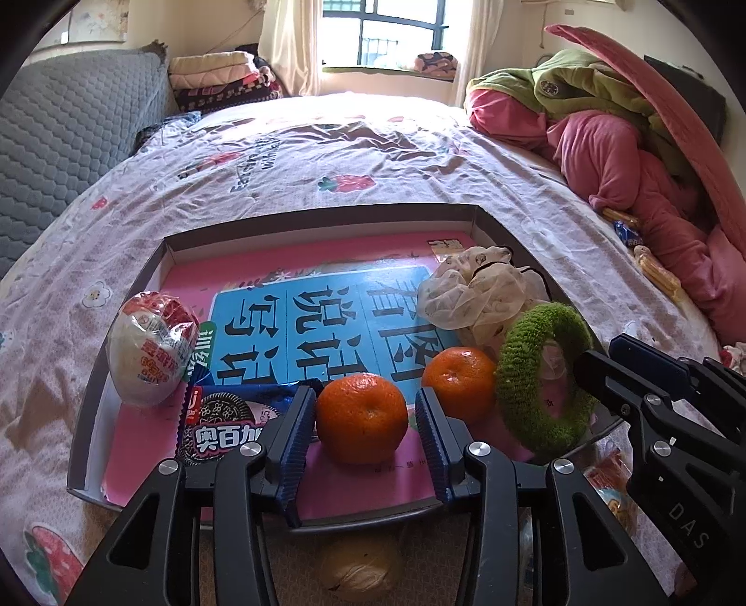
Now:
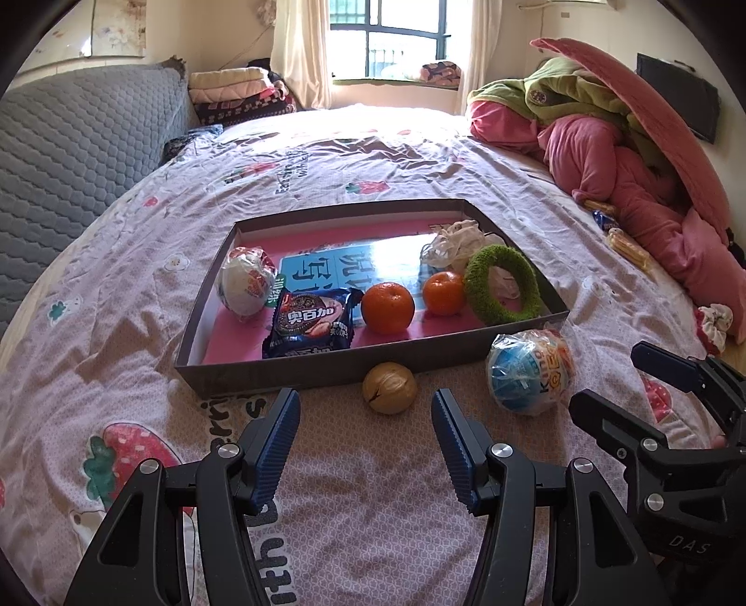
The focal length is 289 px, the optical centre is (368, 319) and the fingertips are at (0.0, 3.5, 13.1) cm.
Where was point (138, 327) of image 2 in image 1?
[52, 389]
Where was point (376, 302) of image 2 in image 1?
[340, 420]
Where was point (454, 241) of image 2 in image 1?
[479, 289]
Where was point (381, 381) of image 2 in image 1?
[344, 576]
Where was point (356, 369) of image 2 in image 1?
[309, 537]
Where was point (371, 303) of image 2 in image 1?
[331, 419]
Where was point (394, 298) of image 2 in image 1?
[370, 416]
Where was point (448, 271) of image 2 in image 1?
[467, 347]
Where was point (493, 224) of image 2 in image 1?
[523, 248]
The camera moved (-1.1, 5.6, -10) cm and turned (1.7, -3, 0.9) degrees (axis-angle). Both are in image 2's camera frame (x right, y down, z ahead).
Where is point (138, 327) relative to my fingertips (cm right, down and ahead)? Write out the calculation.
Same point in image 1: (52, 389)
Lens distortion: too large to triangulate
Estimated depth ~ 22.7 cm
Right of the camera ~ -23.6 cm
Down from the camera ~ 0.7 cm
From the fingertips = (right, down, depth) - fingertips = (-23.6, 0.7, 22.7) - (0.0, 3.5, 13.1) = (-23.6, -2.8, 9.6) cm
If I closed now, would that point be between the fingertips? no
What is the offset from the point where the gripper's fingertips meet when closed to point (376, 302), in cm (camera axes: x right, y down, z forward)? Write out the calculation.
Same point in image 1: (340, 420)
Lens distortion: small
Corrected for the turn = (340, 420) rotated by (-1.7, 3, -0.9) degrees = (357, 430)
Parallax in y = 430 - 302 = 128 px
Pixels from centre = 430 - 319 = 111 px
Depth = (focal length * move down - pixels from centre * move ahead) / parallax = (289 * 5.6 - 111 * (-10)) / 128 = (1618.4 - (-1110)) / 128 = 2728.4 / 128 = 21.3 cm
Right of the camera = (x - centre x) * depth / focal length = (376 - 368) * 21.3 / 289 = 0.6 cm
Down from the camera = (y - centre y) * depth / focal length = (302 - 319) * 21.3 / 289 = -1.3 cm
From the fingertips = (right, down, depth) - fingertips = (0.6, -1.3, 21.3) - (0.0, 3.5, 13.1) = (0.6, -4.8, 8.2) cm
If I closed now, would that point be between the fingertips? no
